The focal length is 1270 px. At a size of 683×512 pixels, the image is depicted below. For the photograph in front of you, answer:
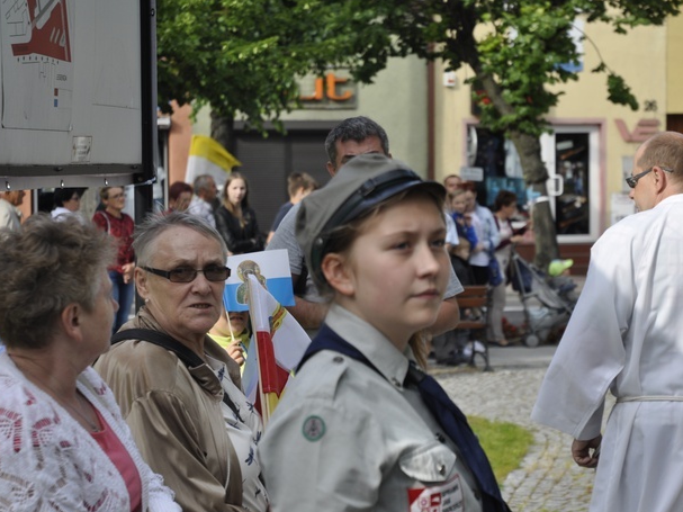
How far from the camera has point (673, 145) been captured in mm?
4926

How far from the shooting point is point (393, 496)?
2262 millimetres

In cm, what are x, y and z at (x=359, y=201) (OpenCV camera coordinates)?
(3, -10, 236)

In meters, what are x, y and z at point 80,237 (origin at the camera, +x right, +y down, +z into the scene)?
(-0.61, -0.04, 2.99)

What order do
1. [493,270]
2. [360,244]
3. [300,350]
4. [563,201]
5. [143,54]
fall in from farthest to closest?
[563,201] > [493,270] > [143,54] > [300,350] > [360,244]

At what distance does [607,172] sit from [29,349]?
25282 mm

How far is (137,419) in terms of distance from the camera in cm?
350

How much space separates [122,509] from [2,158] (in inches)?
75.5

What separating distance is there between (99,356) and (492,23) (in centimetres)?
1333

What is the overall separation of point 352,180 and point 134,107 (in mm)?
3536

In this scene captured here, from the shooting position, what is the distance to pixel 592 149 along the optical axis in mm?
27250

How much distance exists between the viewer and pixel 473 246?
14.3 meters

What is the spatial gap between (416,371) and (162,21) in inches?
559

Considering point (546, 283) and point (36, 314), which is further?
point (546, 283)

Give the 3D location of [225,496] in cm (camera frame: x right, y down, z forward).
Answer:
(-33, 68, 360)

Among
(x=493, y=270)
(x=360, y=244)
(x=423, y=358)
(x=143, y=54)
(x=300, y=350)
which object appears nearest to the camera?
(x=360, y=244)

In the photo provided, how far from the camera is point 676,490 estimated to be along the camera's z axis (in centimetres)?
458

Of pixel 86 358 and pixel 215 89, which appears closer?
pixel 86 358

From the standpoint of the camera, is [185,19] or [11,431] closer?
[11,431]

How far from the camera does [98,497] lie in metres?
2.82

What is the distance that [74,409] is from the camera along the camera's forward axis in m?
2.95

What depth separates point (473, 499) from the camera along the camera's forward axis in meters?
2.39

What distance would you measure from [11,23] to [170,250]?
3.50 ft
